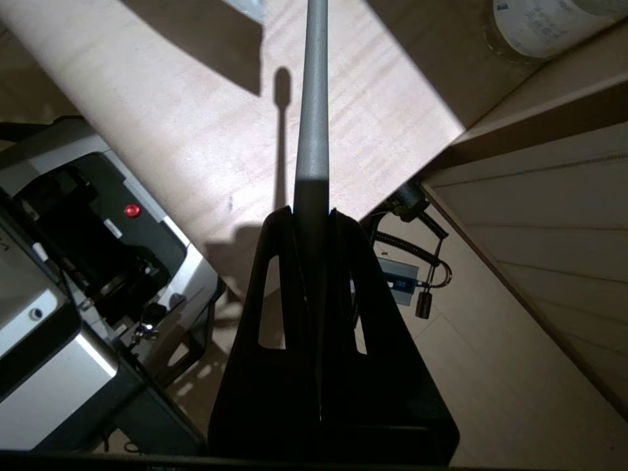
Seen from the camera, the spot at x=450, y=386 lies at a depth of 44.9 inches.
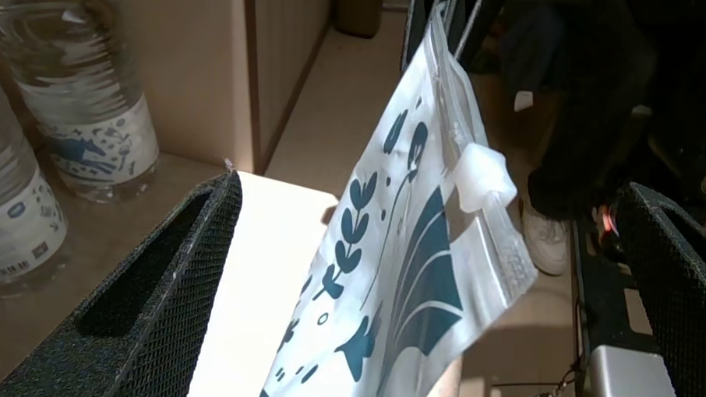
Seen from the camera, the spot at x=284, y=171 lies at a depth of 57.8 inches.
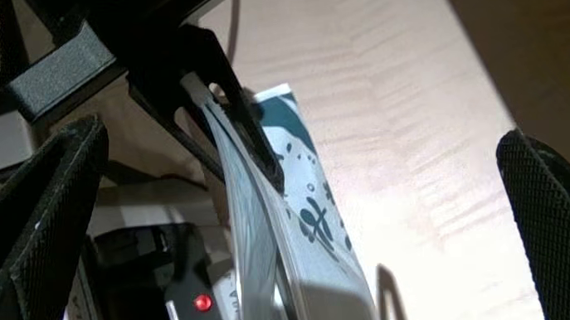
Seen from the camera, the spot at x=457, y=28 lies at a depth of 15.3 inches.
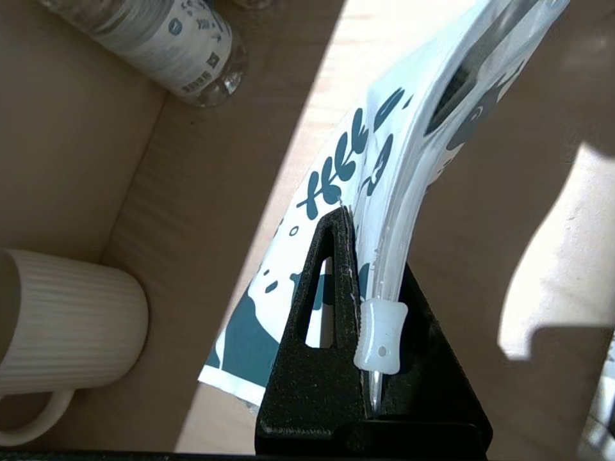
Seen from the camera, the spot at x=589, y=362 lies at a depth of 7.5 inches.
